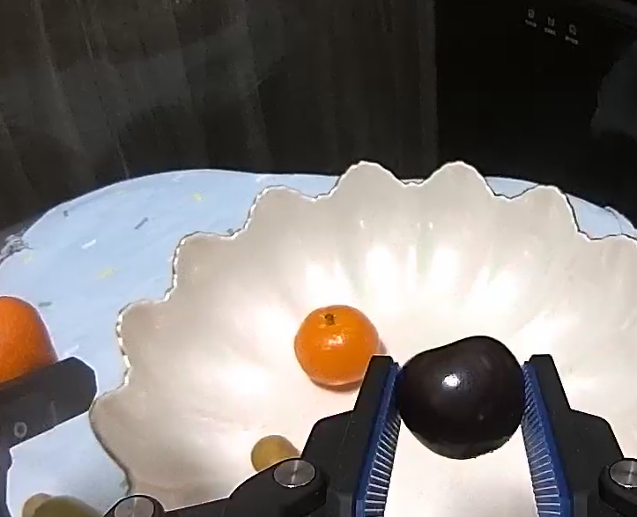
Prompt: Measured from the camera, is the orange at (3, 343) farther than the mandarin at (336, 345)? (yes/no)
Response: No.

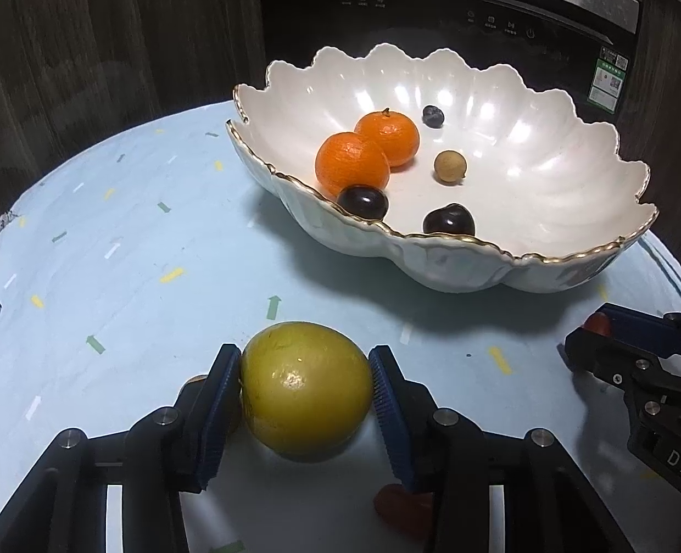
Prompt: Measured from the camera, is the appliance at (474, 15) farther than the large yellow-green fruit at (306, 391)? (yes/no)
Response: Yes.

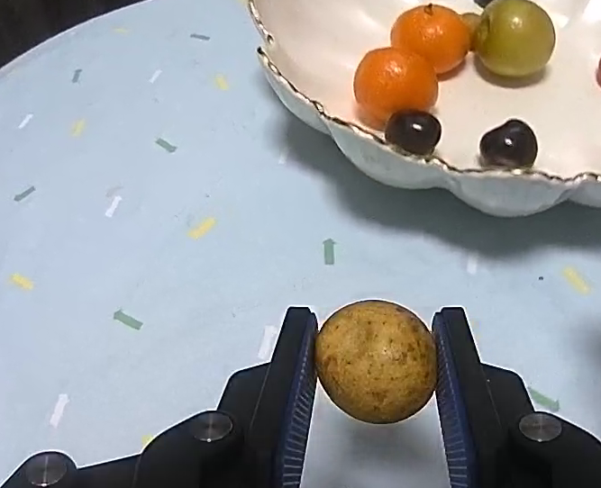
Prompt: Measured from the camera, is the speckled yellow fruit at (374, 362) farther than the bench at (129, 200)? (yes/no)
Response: No.

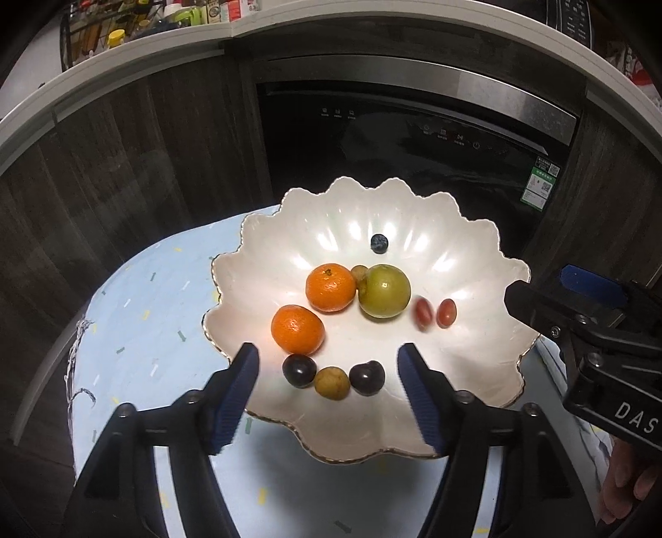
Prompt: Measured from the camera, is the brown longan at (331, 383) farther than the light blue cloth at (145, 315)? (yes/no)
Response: No.

